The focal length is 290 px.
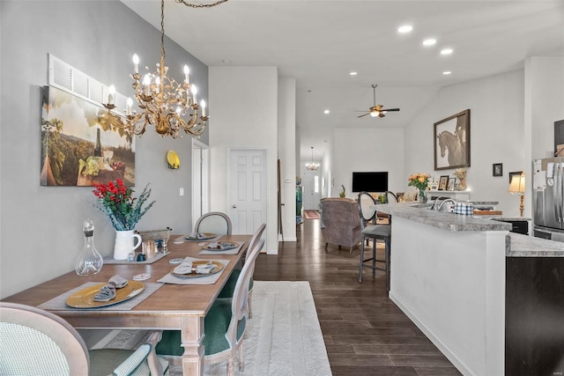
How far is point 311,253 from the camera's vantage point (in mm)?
5684

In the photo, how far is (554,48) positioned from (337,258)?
491 centimetres

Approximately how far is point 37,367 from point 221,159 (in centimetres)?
483

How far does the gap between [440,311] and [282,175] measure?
178 inches

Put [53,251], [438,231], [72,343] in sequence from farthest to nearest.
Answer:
[438,231], [53,251], [72,343]

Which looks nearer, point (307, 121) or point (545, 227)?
point (545, 227)

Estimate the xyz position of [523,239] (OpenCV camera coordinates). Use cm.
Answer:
(174, 37, 208)

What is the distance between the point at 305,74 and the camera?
19.6 ft

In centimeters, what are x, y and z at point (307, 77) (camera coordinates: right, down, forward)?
(53, -236, 614)

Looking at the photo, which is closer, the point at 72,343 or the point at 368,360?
the point at 72,343

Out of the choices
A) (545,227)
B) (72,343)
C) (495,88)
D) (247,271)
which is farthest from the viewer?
(495,88)

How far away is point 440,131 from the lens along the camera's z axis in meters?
7.78

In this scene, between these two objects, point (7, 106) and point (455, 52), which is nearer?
point (7, 106)

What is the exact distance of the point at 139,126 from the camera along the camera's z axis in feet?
10.6

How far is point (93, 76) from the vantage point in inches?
97.2

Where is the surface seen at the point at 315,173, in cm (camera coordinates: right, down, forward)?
(207, -94, 1809)

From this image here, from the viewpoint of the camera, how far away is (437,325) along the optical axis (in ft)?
7.82

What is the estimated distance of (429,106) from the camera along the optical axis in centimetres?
833

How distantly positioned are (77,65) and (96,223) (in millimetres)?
1273

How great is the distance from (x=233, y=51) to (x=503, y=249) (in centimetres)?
456

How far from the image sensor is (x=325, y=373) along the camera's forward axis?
80.3 inches

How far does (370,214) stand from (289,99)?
331 centimetres

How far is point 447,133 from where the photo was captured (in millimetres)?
7449
